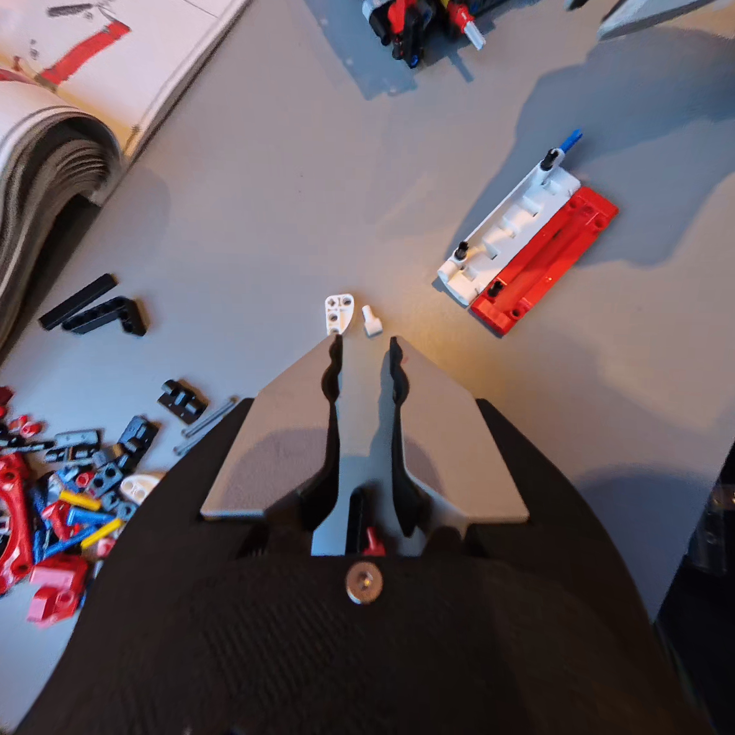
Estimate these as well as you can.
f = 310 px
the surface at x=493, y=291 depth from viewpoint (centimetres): 16
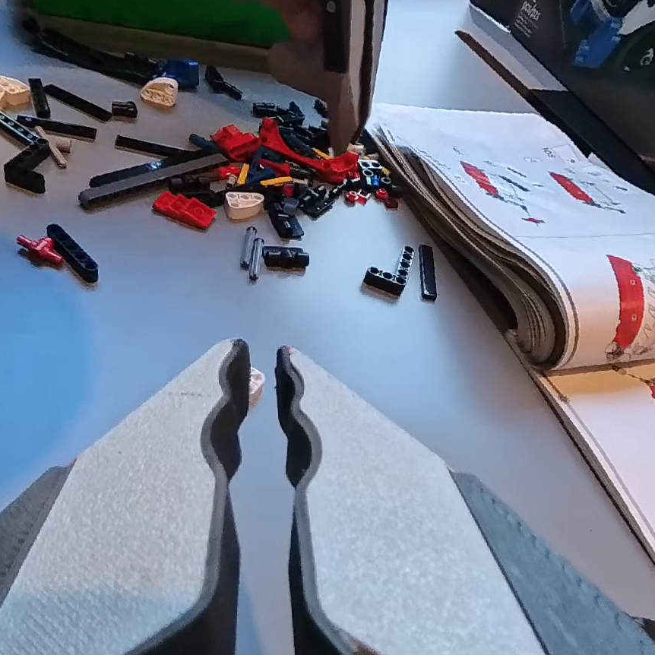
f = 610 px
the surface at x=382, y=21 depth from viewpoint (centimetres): 44
